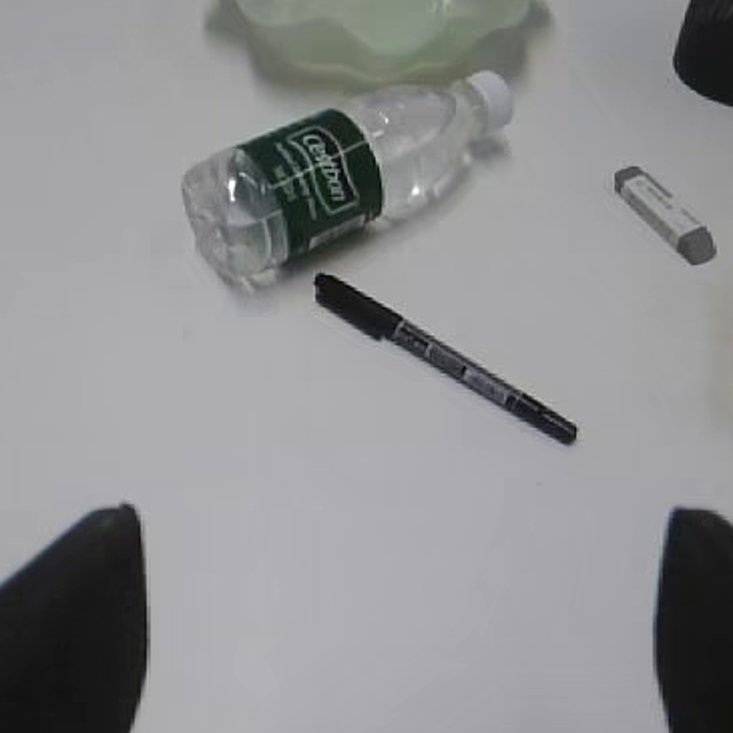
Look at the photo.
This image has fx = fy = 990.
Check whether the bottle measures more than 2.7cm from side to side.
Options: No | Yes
Yes
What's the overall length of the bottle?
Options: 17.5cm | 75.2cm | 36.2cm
17.5cm
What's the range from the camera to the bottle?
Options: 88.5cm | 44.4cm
44.4cm
